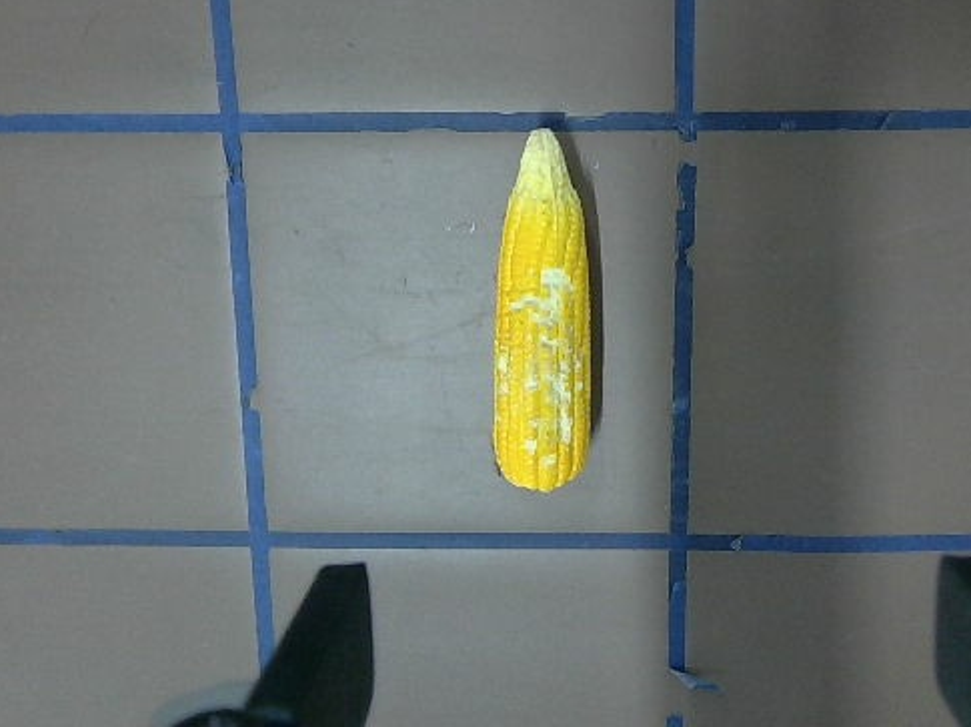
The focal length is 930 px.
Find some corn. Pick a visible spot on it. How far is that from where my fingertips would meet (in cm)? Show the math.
Where the fingertips would meet: at (645, 582), depth ≈ 16.0 cm
Corn: at (543, 287), depth ≈ 45.7 cm
Ahead = object depth - fingertip depth = 45.7 - 16.0 = 29.7 cm
Right of the fingertips ≈ -2.9 cm
Down from the fingertips ≈ -3.7 cm
Total distance = sqrt(ahead^2 + right^2 + down^2) = sqrt(29.7^2 + (-2.9)^2 + (-3.7)^2) = 30.1 cm
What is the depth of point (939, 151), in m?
0.483
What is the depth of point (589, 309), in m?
0.504
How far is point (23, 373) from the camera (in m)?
0.518
